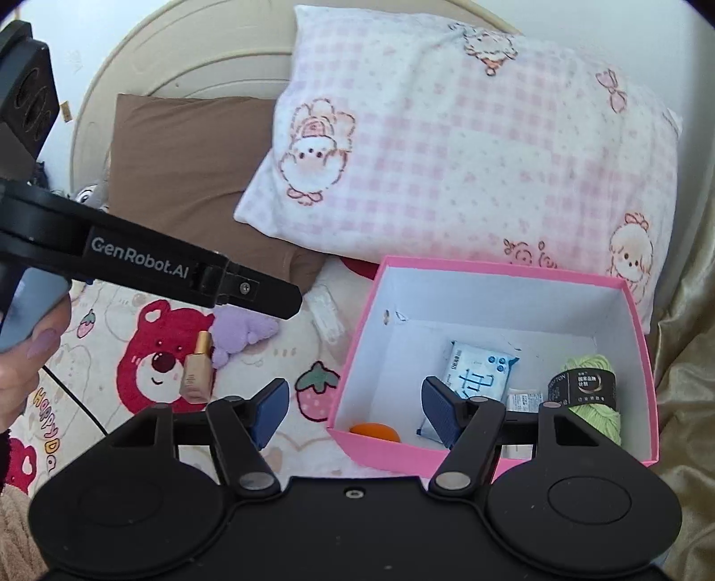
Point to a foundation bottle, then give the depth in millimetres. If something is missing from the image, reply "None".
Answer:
(196, 368), 422 millimeters
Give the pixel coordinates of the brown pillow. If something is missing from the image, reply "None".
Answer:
(187, 169)
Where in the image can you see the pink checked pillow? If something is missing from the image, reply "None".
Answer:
(468, 147)
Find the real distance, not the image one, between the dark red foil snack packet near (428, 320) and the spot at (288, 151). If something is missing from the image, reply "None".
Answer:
None
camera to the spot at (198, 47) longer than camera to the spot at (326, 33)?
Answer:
Yes
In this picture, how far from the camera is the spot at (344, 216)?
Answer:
Roughly 418 millimeters
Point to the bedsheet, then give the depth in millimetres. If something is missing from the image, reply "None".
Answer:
(155, 357), 472 millimeters
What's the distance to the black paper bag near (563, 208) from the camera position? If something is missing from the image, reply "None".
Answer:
None
